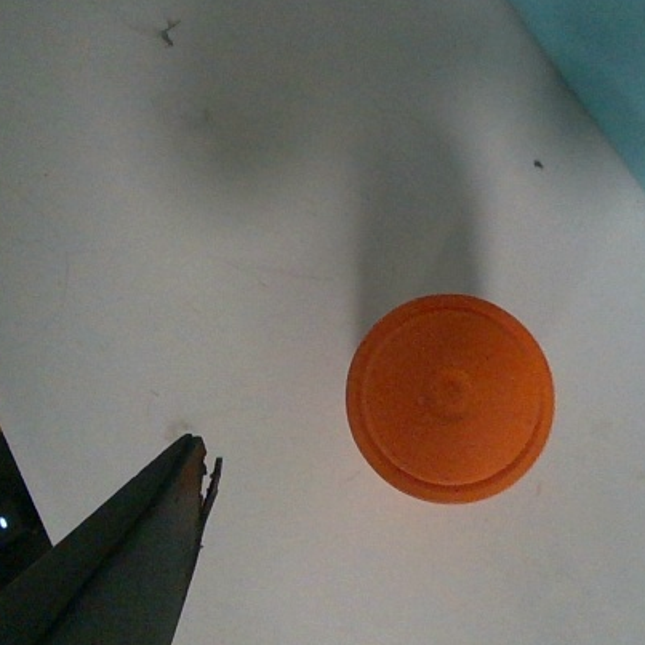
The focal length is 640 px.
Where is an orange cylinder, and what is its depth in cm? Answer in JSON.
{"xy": [450, 397], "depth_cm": 13.2}
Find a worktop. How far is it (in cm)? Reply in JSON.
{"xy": [276, 146], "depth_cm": 23.1}
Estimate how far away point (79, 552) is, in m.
0.073
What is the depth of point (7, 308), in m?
0.219
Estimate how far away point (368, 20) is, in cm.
24.3
